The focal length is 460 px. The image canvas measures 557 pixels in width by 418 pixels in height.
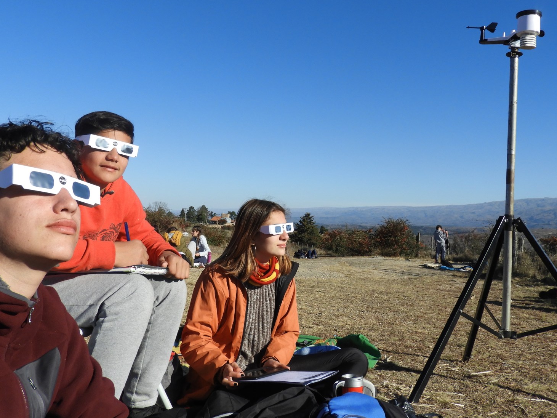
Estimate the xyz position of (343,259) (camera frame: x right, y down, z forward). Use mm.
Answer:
(2546, 1960, 18247)

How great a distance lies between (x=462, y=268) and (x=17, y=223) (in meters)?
15.0

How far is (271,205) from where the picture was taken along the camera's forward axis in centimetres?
329

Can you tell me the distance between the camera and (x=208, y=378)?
2768mm

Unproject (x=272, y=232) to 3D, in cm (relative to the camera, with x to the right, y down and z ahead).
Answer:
(-4, 15, 312)

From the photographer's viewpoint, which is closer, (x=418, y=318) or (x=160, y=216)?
(x=418, y=318)

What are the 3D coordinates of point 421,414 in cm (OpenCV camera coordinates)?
(93, 132, 303)

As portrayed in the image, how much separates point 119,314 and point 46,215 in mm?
1019

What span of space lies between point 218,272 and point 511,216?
2525 millimetres

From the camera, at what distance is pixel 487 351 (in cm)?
514

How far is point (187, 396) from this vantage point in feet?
9.74

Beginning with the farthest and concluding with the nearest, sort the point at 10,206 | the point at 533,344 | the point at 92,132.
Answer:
the point at 533,344
the point at 92,132
the point at 10,206

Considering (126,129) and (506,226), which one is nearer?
(126,129)

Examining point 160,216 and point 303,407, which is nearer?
point 303,407

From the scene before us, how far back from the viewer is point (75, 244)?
4.52 ft

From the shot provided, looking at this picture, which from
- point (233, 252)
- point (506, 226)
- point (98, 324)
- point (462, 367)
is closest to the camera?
point (98, 324)

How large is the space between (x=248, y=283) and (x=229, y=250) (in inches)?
10.6

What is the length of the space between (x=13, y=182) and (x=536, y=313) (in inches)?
321

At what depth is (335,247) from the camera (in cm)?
2304

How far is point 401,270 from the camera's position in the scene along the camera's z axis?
1429 cm

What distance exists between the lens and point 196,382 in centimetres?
301

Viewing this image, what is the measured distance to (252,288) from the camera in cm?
314

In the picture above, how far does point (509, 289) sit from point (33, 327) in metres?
3.89
